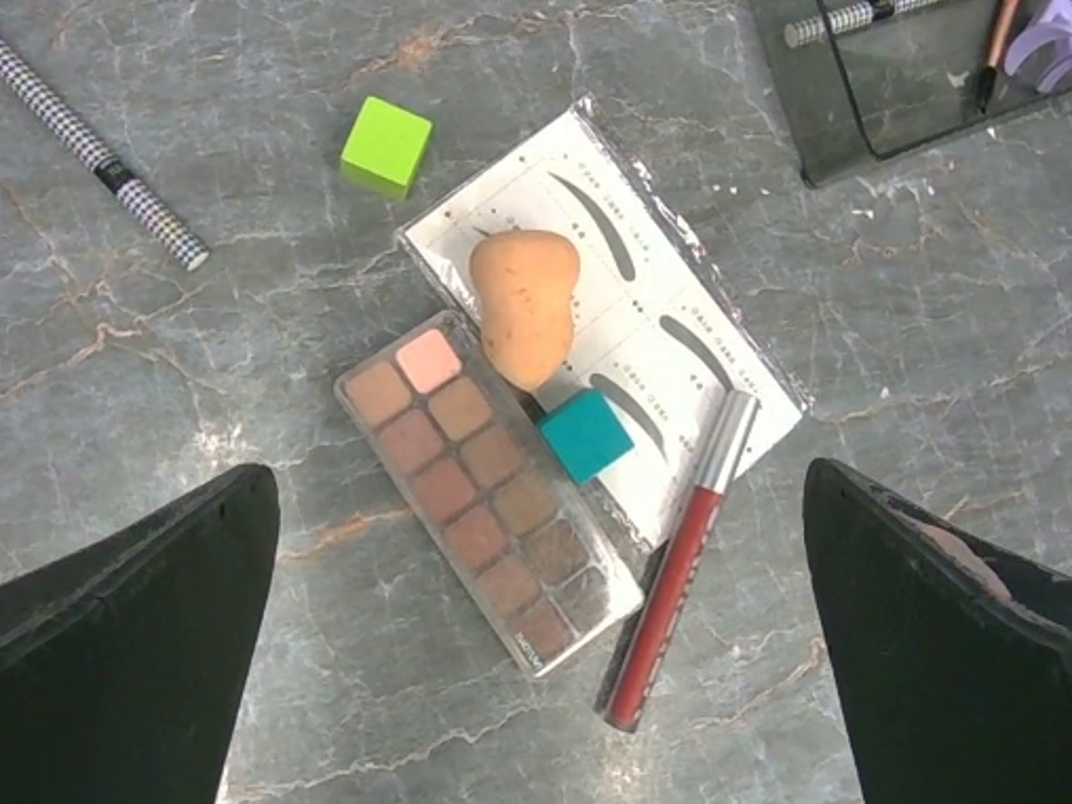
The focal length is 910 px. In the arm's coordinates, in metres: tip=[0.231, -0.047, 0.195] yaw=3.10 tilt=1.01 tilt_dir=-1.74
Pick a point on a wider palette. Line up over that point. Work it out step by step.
Wider palette: pixel (425, 397)
Going straight down, the gripper lands at: (441, 477)
Offset right in the image: about -0.006 m
Offset up in the image: about 0.029 m
Image right, in the arm's axes = (cos(yaw), sin(yaw)) = (cos(3.10), sin(3.10)) = (-0.999, 0.042)
Image up, in the arm's axes = (-sin(yaw), cos(yaw)) = (-0.042, -0.999)
Move = offset right * image right + offset up * image up = -0.006 * (-0.999, 0.042) + 0.029 * (-0.042, -0.999) = (0.005, -0.029) m
New position = tip + move = (0.231, -0.047) + (0.005, -0.029) = (0.236, -0.076) m
Length of the move = sqrt(0.005^2 + (-0.029)^2) = 0.029 m
Lined up before moving (within 0.02 m)? 0.029 >= 0.02, so no
